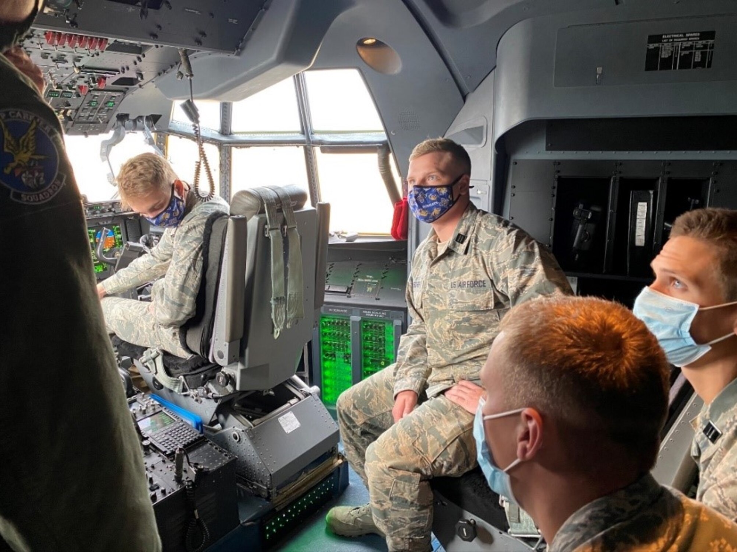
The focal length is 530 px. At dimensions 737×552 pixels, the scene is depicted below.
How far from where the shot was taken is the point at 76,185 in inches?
25.2

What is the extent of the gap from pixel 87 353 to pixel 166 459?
75.4 inches

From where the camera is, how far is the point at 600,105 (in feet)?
8.45

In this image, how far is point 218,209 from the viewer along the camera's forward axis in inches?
108

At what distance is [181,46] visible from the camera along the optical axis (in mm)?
2736

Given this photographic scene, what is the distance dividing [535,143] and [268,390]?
205cm

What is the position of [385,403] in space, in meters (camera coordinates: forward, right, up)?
(2.53, 0.08, -0.61)

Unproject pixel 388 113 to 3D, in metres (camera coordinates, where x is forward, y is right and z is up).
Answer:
(3.73, 0.14, 1.15)

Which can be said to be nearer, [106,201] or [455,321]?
[455,321]

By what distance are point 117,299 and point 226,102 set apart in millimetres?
2391

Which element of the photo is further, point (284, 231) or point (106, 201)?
point (106, 201)

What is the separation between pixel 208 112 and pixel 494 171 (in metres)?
3.08

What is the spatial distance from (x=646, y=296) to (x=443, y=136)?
2262 mm

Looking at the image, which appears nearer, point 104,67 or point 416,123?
point 104,67

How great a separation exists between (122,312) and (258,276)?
0.96 metres

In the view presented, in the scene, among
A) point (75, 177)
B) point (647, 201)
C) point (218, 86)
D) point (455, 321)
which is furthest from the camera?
point (218, 86)

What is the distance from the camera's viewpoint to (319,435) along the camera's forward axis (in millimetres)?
2894

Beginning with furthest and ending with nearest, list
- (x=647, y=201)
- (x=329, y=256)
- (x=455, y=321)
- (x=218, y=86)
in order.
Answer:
(x=329, y=256)
(x=218, y=86)
(x=647, y=201)
(x=455, y=321)

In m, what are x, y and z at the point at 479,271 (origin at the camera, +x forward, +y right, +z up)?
(2.29, 0.48, 0.02)

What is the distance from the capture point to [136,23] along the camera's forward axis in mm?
2510

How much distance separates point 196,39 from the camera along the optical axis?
2.82m

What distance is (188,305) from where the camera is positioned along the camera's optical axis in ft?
8.43

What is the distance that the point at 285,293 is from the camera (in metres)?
2.59
